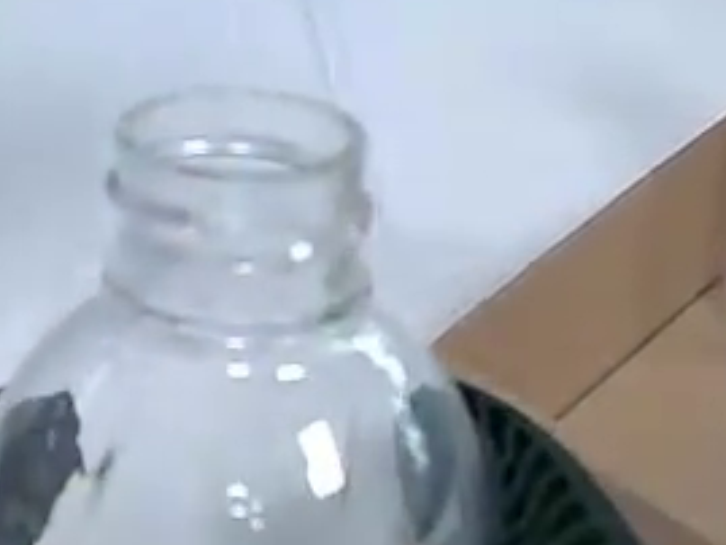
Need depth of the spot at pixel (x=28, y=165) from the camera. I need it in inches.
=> 14.5 inches
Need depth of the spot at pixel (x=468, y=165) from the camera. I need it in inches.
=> 14.4 inches
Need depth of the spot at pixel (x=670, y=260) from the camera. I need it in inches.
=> 11.3 inches
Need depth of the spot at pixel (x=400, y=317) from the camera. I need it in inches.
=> 12.2 inches
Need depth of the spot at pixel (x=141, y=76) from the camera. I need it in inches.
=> 16.2 inches
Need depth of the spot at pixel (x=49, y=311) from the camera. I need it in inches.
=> 12.4 inches
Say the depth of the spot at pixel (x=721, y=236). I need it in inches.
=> 11.8 inches
